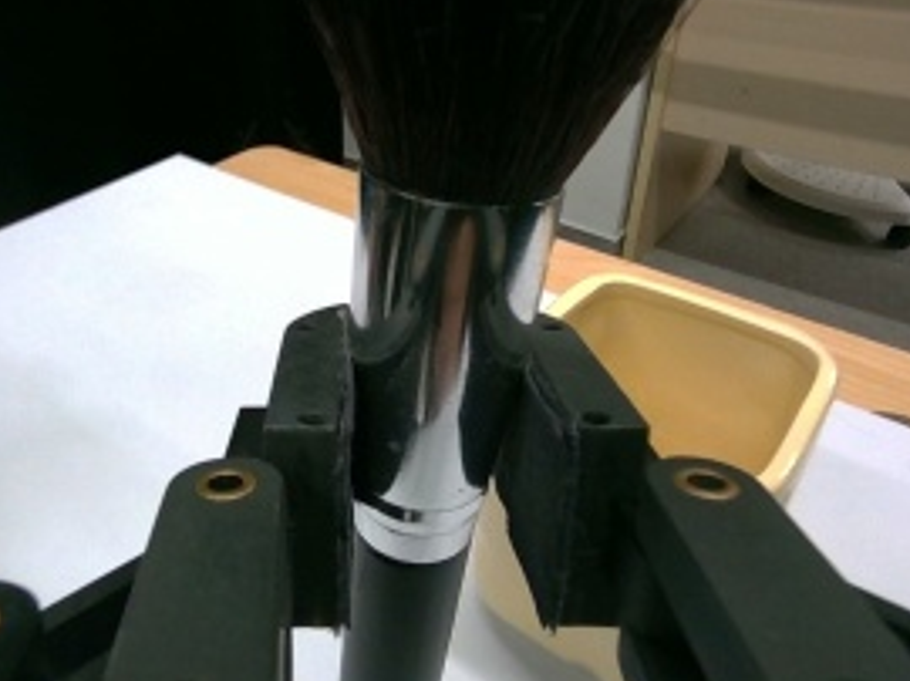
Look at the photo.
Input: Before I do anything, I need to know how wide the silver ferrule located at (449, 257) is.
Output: 1.9 cm
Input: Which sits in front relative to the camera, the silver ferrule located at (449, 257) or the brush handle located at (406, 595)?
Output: the silver ferrule
